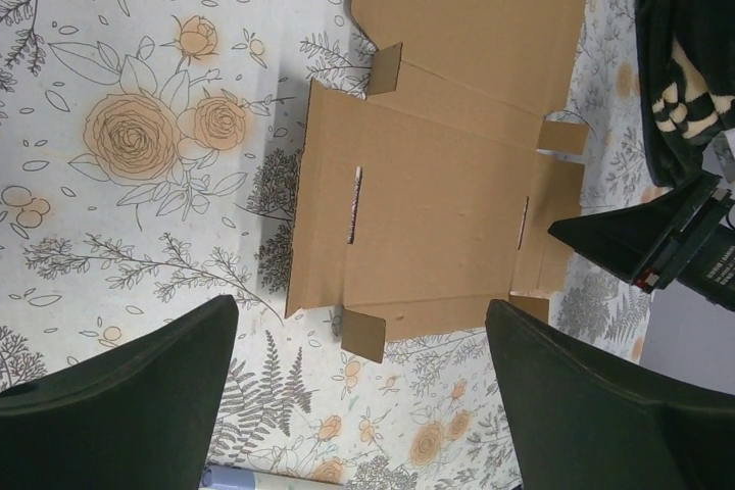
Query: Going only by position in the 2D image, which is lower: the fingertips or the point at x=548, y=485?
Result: the point at x=548, y=485
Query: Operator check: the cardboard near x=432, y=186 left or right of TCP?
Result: right
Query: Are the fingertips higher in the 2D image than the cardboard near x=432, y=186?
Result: no
